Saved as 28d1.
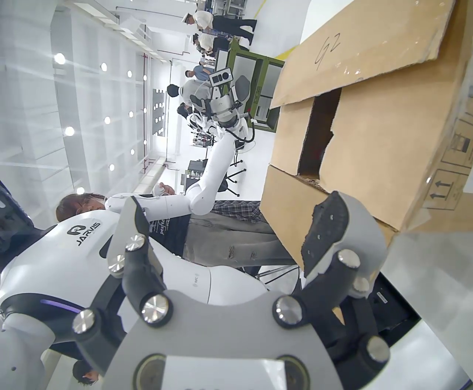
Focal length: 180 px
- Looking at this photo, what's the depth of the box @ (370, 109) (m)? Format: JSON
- {"estimate_m": 0.163}
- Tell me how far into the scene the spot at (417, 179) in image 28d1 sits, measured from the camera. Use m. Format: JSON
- {"estimate_m": 0.124}
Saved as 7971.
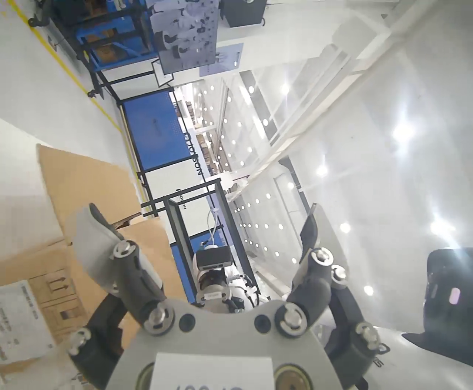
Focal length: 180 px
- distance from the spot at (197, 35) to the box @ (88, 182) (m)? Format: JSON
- {"estimate_m": 2.793}
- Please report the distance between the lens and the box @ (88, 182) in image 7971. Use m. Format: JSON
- {"estimate_m": 0.258}
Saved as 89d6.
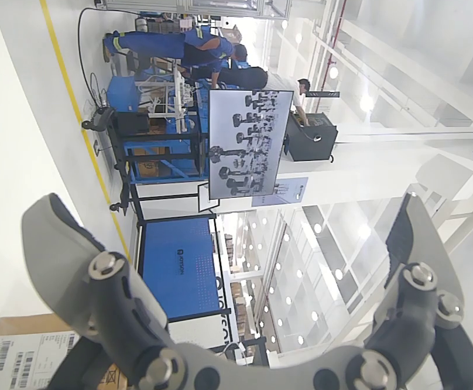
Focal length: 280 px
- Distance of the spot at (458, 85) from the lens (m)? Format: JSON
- {"estimate_m": 5.098}
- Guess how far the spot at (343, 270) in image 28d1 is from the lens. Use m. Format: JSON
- {"estimate_m": 0.064}
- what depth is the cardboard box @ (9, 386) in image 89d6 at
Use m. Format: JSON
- {"estimate_m": 0.307}
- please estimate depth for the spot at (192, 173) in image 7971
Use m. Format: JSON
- {"estimate_m": 3.330}
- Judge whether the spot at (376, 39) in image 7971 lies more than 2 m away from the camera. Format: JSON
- {"estimate": true}
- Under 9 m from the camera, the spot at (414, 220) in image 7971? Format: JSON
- {"estimate": true}
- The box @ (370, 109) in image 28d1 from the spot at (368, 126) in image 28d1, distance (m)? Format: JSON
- {"estimate_m": 0.016}
